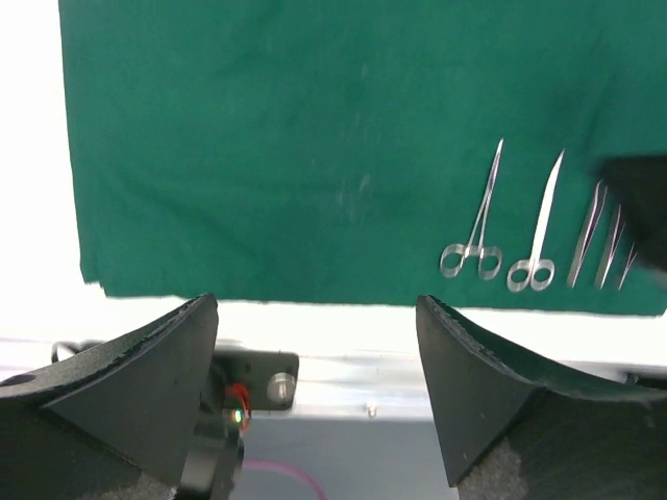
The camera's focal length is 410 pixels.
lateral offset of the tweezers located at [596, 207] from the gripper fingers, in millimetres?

The side offset from the fingertips to the tweezers located at [596, 207] works out to 259 millimetres right.

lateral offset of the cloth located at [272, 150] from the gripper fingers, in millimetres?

The side offset from the fingertips to the cloth located at [272, 150] works out to 45 millimetres left.

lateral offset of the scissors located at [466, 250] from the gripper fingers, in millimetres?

The side offset from the fingertips to the scissors located at [466, 250] works out to 130 millimetres right.

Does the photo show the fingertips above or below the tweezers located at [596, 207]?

In the photo, the fingertips are below the tweezers located at [596, 207].

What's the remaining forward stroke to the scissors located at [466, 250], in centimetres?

Measured along the approach axis, the fingertips are short of the scissors located at [466, 250] by 16.9 centimetres.

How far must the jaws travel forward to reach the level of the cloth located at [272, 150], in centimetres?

Measured along the approach axis, the fingertips are short of the cloth located at [272, 150] by 18.8 centimetres.

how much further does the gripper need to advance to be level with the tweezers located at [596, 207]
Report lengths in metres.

Counting only the direction the gripper points, the tweezers located at [596, 207] is ahead of the jaw tips by 0.207 metres.

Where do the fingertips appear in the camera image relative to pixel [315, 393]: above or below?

In the camera image, the fingertips are above pixel [315, 393].

